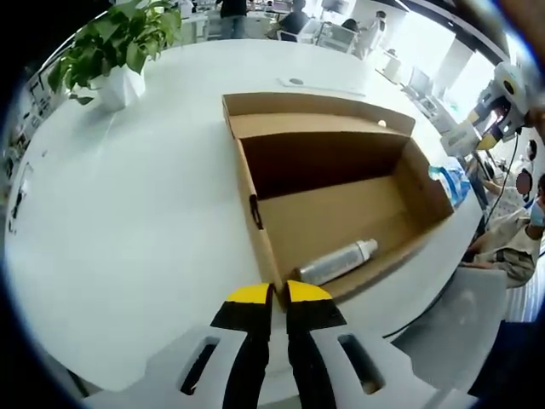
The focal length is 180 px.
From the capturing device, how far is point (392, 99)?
0.544m

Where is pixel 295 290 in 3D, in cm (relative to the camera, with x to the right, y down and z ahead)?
(0.9, 5.0, 9.5)

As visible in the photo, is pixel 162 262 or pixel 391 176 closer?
pixel 162 262

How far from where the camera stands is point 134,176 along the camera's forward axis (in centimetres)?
21.2

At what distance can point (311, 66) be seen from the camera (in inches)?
19.82

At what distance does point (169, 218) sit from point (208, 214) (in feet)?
0.174

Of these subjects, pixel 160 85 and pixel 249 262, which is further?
pixel 160 85

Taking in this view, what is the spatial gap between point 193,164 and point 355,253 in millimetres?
249

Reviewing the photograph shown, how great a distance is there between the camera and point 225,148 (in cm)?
26.2

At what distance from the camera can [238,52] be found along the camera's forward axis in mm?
492

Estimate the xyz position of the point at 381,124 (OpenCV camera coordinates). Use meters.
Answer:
(0.206, -0.159, 0.298)

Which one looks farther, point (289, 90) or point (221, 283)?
point (289, 90)

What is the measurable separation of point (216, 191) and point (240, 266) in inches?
4.01

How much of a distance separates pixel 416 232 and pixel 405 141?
0.160m

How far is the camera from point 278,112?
0.984ft

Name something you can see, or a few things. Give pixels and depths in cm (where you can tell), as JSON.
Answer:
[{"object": "potted plant", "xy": [119, 48]}, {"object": "silver tube", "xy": [338, 261], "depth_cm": 18.3}, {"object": "open brown shoe box", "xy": [341, 214], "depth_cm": 24.1}]

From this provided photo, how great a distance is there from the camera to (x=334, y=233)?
227 mm

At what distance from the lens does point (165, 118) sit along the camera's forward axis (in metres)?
0.276
